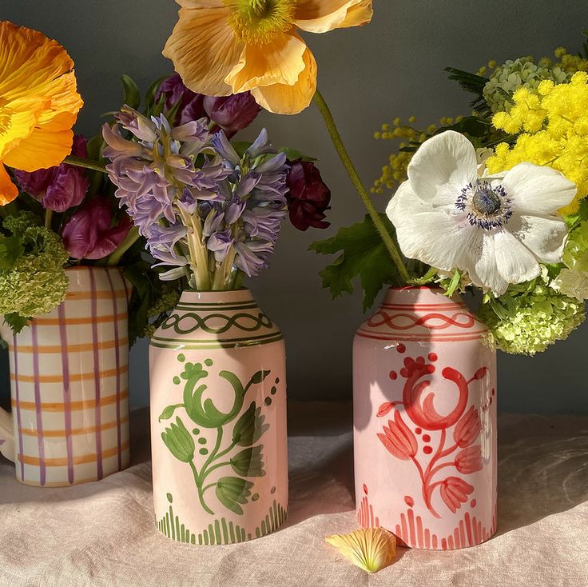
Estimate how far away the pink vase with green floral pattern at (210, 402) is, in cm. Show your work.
Edge pixels: (215, 291), (220, 544)
Real span ~ 22.5 cm
Apparent span = sqrt((220 - 215)**2 + (544 - 291)**2) = 253 px
Focal length ~ 660 px
Distance = focal length * real span / apparent span = 660 * 22.5 / 253 = 58.7 cm
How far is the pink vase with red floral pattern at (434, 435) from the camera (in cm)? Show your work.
Edge pixels: (425, 288), (424, 549)
Real span ~ 22.8 cm
Apparent span = sqrt((425 - 424)**2 + (549 - 288)**2) = 261 px
Distance = focal length * real span / apparent span = 660 * 22.8 / 261 = 57.7 cm
